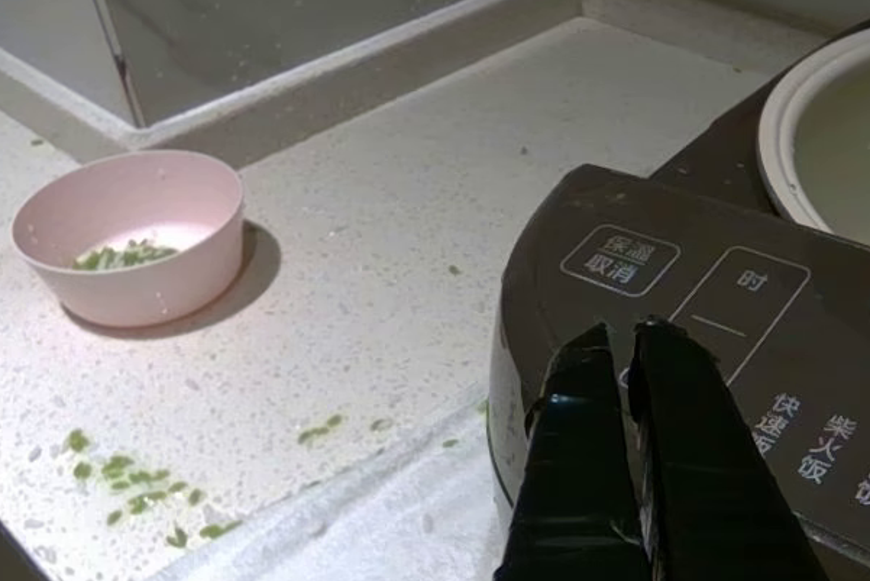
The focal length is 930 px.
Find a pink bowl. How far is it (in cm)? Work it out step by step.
Position in the image: (157, 194)
Edges: (13, 239), (242, 239)
Apparent size = 242 - 13 = 229 px
True size: about 12.2 cm
Depth = focal length * true size / apparent size = 930 * 12.2 / 229 = 49.5 cm
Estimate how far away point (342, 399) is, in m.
0.46
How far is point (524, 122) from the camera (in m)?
0.66
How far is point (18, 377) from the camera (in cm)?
47.0
